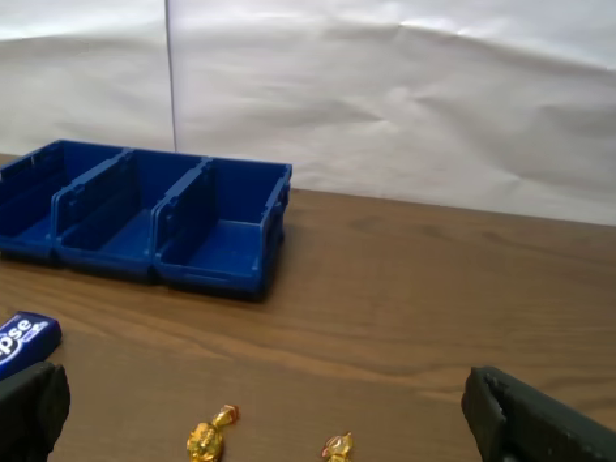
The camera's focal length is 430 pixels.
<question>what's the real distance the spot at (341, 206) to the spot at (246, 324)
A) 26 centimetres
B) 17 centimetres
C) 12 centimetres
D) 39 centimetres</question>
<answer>A)</answer>
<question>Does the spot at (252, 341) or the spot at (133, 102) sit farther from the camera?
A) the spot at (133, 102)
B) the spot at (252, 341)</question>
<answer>A)</answer>
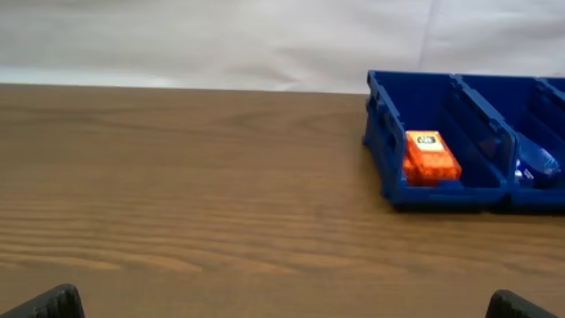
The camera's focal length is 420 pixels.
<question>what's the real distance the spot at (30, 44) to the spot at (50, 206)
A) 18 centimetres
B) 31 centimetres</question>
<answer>B)</answer>
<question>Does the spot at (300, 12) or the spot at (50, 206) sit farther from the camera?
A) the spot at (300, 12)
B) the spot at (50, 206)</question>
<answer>A)</answer>
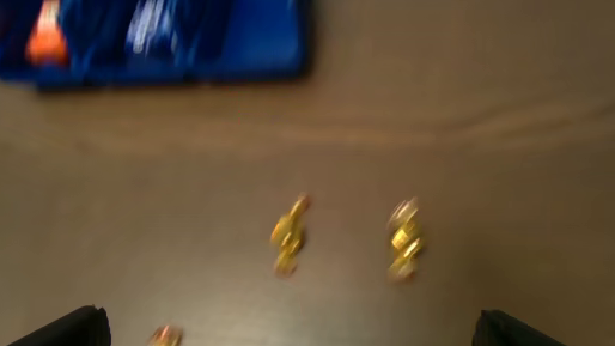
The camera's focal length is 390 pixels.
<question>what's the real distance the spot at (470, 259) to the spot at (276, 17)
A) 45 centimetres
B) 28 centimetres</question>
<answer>B)</answer>
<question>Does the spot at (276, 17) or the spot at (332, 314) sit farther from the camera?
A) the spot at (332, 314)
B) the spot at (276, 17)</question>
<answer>B)</answer>
